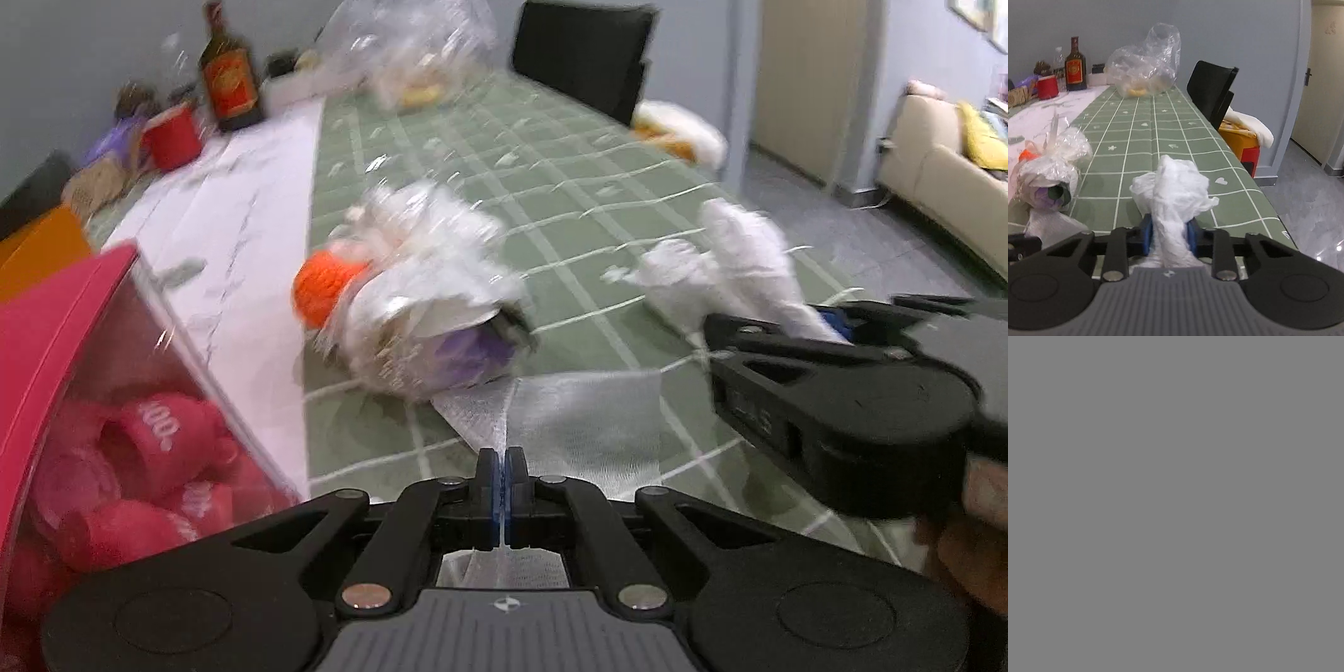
**Question:** Estimate depth: the dark bottle at pixel (1075,68). (in inches) Leave out the unit.
**Answer:** 25.9

**Question:** Which sits closer to the camera, the red mug at pixel (1048,88) or the crumpled white cloth at pixel (1173,186), in this frame?
**Answer:** crumpled white cloth

**Question:** Give the depth of the spot at pixel (1175,171) relative to the camera. (in inches) Leave out the unit.
**Answer:** 5.2

